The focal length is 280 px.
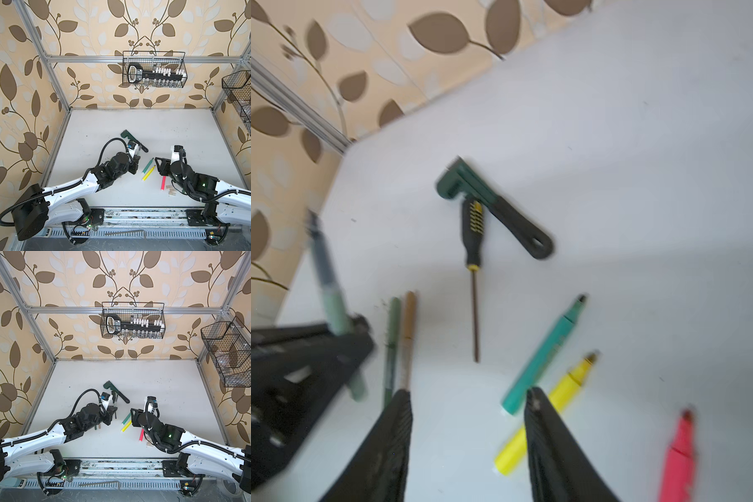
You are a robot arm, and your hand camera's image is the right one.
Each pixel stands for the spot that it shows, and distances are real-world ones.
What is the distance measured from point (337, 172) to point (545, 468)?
34.40 inches

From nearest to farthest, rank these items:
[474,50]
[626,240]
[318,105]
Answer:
[626,240] → [474,50] → [318,105]

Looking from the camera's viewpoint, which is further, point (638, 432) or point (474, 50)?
point (474, 50)

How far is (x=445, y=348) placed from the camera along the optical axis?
12.53 inches

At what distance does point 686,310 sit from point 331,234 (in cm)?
60.9

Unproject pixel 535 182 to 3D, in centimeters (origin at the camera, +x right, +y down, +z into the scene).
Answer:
(4.0, -8.0, 35.8)

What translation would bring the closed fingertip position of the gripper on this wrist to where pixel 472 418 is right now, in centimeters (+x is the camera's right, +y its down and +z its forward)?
(-1.7, 10.2, 17.9)

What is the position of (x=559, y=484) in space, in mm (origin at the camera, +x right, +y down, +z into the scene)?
(12, 48, 65)

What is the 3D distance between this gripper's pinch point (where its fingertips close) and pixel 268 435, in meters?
0.120

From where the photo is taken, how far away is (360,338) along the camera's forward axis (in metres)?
0.159

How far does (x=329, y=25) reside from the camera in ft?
1.638

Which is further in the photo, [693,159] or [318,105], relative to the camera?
[318,105]

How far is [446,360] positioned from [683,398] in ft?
0.695

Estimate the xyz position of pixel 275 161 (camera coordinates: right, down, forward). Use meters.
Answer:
(-0.545, -0.203, 0.610)

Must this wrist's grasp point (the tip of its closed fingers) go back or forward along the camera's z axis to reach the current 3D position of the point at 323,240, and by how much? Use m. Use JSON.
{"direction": "forward", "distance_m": 0.042}

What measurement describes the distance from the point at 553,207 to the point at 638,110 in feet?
0.451

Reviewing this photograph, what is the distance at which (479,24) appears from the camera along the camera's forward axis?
49.4cm

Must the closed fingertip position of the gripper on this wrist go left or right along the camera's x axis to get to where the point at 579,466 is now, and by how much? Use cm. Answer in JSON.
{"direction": "right", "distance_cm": 2.9}

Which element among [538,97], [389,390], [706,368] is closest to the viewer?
[706,368]

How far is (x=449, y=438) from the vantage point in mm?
275

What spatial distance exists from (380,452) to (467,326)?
25.7cm

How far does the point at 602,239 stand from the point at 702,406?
13.9 cm

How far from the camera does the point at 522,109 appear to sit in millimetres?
430

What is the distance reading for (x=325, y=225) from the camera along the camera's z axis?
23.33 inches

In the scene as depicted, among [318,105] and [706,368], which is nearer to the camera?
[706,368]

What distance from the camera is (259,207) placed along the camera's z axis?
57.4cm

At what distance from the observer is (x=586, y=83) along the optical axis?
0.389m
